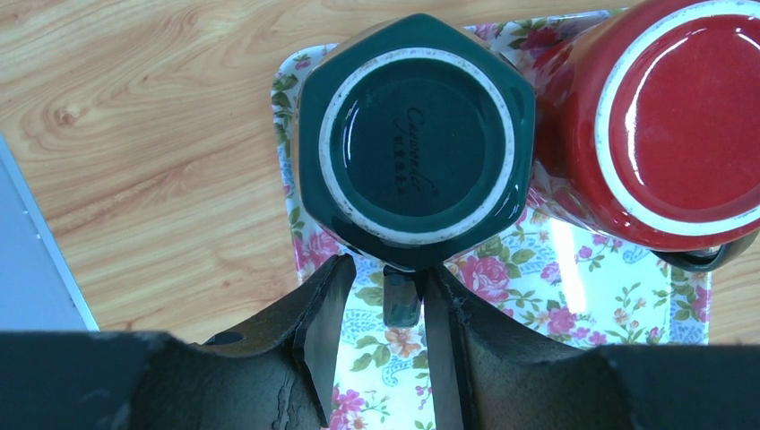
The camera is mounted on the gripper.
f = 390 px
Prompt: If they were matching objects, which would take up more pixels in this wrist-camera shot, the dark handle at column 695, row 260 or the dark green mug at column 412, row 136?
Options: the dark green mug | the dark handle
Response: the dark green mug

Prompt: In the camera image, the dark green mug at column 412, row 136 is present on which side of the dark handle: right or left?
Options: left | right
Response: left

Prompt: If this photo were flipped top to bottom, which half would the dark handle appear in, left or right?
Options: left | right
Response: right

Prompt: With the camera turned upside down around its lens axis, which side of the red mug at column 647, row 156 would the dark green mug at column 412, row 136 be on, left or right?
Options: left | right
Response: right

